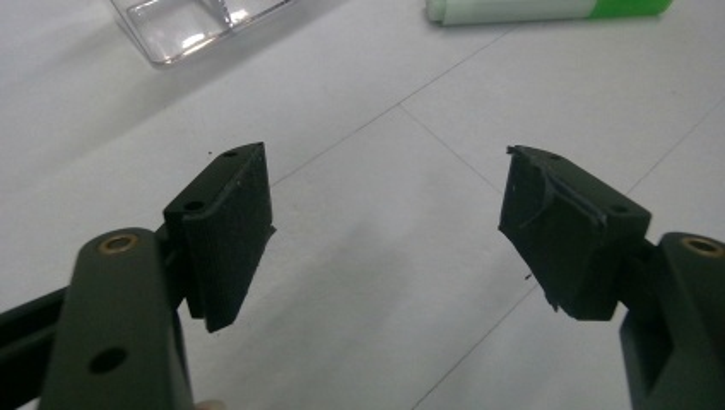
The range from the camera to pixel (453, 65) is 7.1 inches.
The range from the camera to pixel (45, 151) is 6.3 inches.
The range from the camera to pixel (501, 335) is 4.8 inches.
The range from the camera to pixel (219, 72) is 7.1 inches.
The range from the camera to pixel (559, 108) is 6.5 inches.
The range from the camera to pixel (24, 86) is 7.0 inches.
